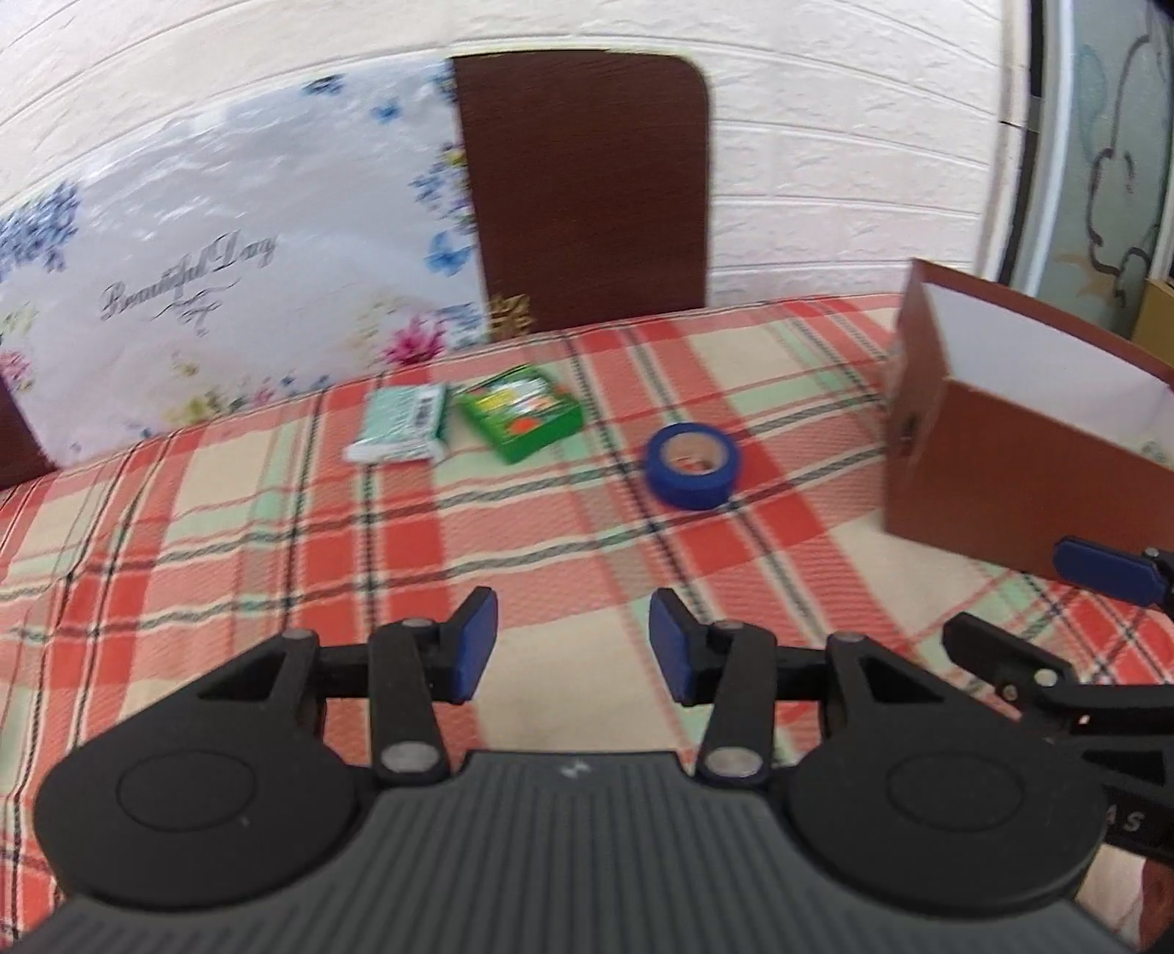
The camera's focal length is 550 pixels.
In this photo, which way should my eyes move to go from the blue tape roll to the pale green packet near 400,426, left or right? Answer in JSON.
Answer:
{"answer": "left"}
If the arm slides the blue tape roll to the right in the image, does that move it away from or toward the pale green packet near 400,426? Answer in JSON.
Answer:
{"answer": "away from"}
